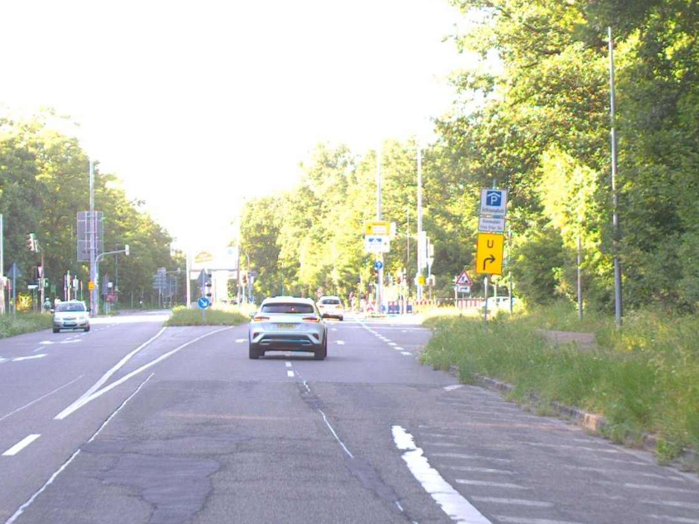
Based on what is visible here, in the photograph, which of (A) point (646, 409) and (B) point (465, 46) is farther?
(B) point (465, 46)

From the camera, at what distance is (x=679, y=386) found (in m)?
22.7

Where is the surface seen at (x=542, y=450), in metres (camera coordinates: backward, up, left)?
(-22.72, -1.96, -2.03)

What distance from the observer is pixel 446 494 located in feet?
57.2

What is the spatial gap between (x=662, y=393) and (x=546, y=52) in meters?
44.4

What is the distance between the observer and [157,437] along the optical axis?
77.2 feet

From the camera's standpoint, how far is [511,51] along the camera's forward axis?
6779 centimetres

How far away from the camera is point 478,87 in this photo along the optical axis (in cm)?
7018

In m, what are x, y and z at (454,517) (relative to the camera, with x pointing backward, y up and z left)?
(-15.65, -1.83, -0.76)

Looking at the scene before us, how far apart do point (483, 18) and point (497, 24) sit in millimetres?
516

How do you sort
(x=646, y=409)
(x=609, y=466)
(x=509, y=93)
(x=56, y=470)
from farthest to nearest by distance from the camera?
(x=509, y=93) → (x=646, y=409) → (x=609, y=466) → (x=56, y=470)

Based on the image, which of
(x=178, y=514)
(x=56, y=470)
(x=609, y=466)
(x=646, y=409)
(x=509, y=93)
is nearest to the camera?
(x=178, y=514)

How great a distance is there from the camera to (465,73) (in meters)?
68.8

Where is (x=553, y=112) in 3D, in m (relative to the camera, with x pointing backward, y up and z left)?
(-66.02, 4.48, -6.18)

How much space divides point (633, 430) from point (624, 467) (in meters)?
2.76

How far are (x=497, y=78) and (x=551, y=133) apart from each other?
4.24m

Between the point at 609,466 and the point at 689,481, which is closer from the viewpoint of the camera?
the point at 689,481

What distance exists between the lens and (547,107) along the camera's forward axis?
65.4 m

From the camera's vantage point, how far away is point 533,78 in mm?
67383

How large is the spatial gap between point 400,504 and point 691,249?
3562 cm

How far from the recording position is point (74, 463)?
2025 centimetres

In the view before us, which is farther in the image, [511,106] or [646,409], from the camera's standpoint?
[511,106]

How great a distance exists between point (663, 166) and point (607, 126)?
775 cm
